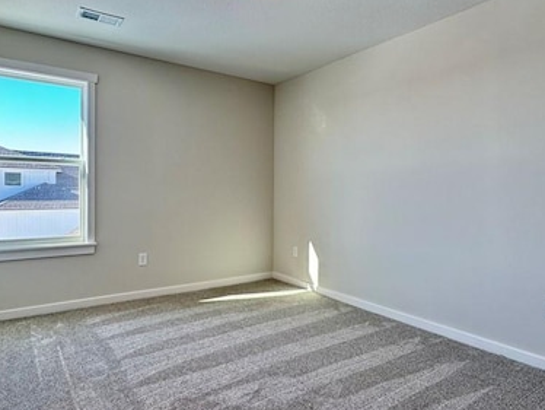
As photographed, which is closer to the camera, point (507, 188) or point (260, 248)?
point (507, 188)

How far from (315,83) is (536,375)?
320 cm

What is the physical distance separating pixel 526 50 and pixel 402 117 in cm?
101

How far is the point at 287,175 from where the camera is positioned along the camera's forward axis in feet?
15.3

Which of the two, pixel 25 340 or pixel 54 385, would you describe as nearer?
pixel 54 385

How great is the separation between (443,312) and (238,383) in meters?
1.65

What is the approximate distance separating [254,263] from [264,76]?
217cm

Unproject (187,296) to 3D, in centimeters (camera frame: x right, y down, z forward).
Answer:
(-83, 91, 410)

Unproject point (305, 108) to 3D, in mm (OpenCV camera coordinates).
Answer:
(377, -1065, 4385)

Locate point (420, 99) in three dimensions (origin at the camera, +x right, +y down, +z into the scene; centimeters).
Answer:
(119, -84, 312)

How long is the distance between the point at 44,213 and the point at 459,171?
347cm

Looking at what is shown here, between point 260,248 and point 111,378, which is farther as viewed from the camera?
point 260,248

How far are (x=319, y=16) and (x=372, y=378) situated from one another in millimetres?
2506

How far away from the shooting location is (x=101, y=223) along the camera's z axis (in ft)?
12.6

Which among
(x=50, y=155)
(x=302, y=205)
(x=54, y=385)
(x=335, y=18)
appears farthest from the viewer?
(x=302, y=205)

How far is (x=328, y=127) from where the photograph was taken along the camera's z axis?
4.06 m

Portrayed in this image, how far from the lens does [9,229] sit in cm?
350

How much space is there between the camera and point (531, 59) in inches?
95.3

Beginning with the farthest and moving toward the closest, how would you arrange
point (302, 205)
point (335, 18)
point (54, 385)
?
point (302, 205) → point (335, 18) → point (54, 385)

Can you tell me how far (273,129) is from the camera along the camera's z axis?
4.88 m

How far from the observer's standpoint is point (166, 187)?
13.7ft

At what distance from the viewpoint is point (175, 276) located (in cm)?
427

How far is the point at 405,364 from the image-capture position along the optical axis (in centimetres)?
252
